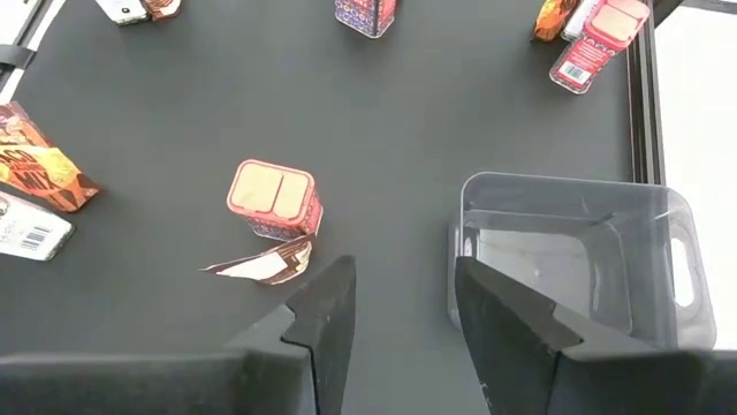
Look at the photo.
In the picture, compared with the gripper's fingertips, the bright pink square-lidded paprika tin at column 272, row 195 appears higher.
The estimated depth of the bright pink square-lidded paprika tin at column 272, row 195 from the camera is 306 mm.
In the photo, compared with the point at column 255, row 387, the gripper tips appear higher.
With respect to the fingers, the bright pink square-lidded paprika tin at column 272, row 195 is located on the left.
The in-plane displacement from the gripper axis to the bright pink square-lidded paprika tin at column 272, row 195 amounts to 90 mm left and 41 mm down.
